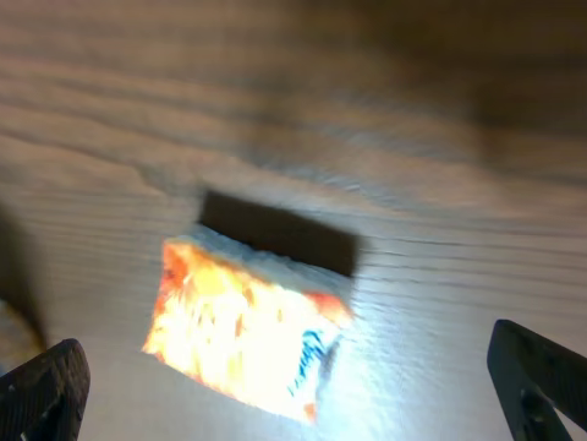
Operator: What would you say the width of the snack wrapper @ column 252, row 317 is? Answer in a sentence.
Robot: The breadth of the snack wrapper @ column 252, row 317 is about 0.067 m.
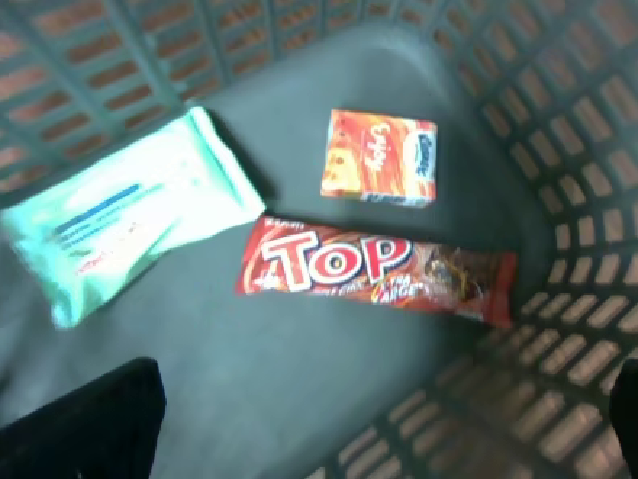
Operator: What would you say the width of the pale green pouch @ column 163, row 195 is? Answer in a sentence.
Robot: The breadth of the pale green pouch @ column 163, row 195 is about 0.066 m.
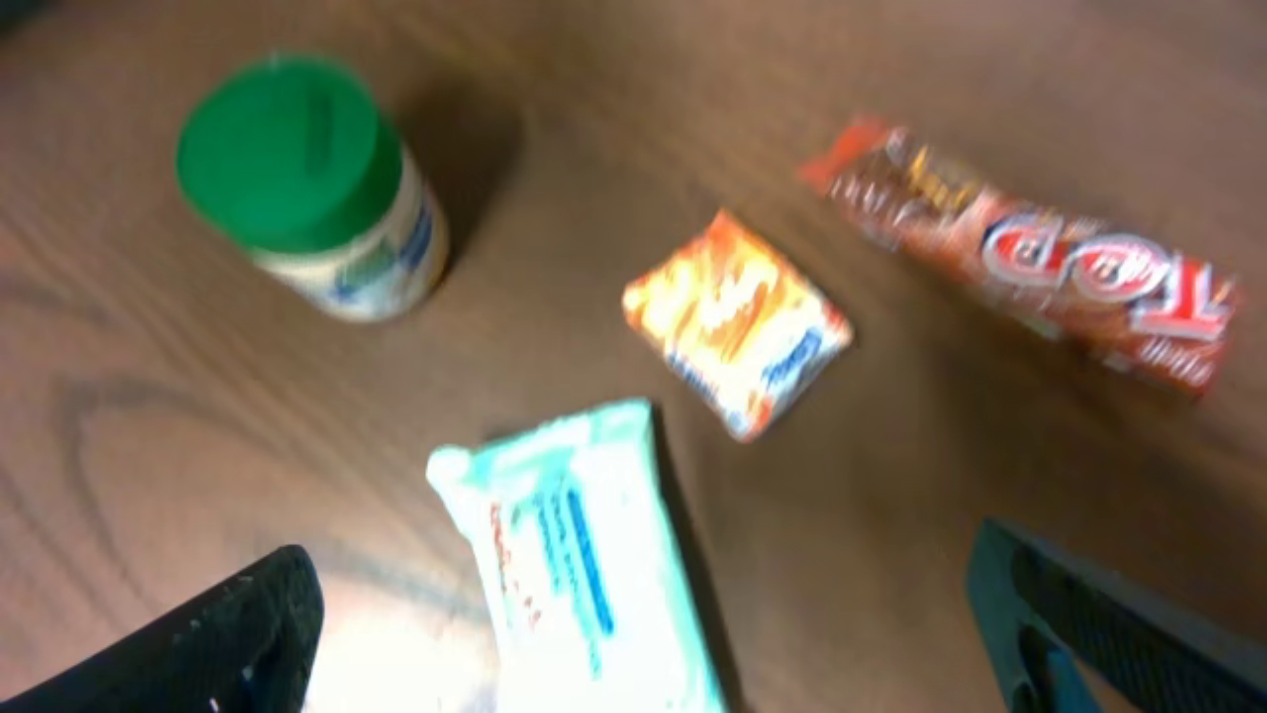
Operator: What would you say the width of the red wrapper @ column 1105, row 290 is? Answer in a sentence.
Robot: The breadth of the red wrapper @ column 1105, row 290 is about 0.041 m.
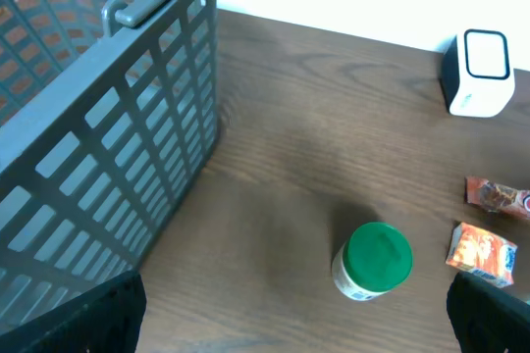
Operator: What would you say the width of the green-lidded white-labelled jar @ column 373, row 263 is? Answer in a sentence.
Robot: The breadth of the green-lidded white-labelled jar @ column 373, row 263 is about 0.060 m.
